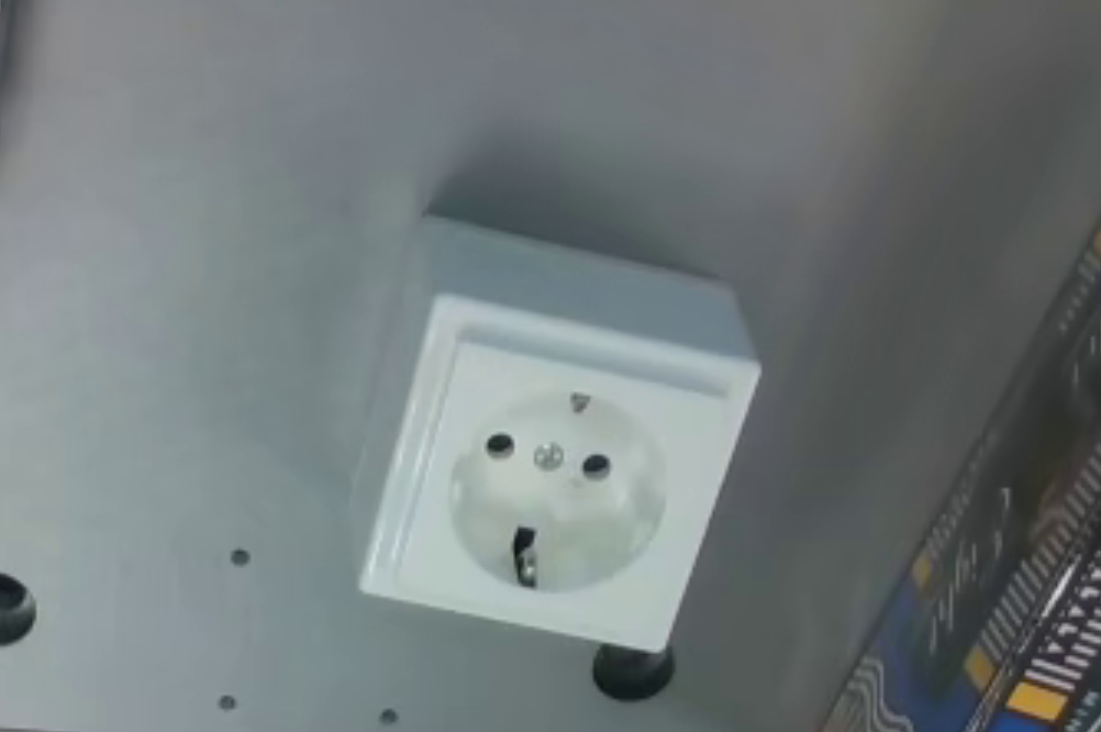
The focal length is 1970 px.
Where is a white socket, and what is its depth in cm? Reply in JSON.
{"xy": [565, 397], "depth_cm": 36.5}
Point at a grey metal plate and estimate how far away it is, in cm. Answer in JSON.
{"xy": [835, 57], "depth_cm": 37.6}
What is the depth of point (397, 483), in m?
0.365
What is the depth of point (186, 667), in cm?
43.5
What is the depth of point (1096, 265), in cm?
38.6
